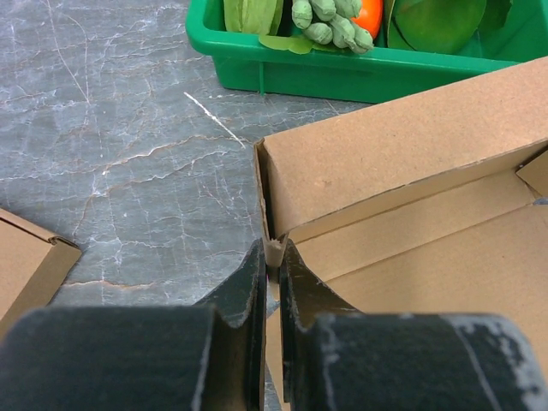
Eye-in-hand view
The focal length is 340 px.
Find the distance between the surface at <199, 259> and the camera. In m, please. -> 0.221 m.
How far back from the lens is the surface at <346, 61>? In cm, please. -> 20.6 cm.
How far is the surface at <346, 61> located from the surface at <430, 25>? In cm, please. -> 13.4 cm.
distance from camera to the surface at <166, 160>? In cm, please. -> 24.5 cm.
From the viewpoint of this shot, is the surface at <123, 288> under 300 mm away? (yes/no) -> Yes.
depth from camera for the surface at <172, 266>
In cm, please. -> 21.9 cm.
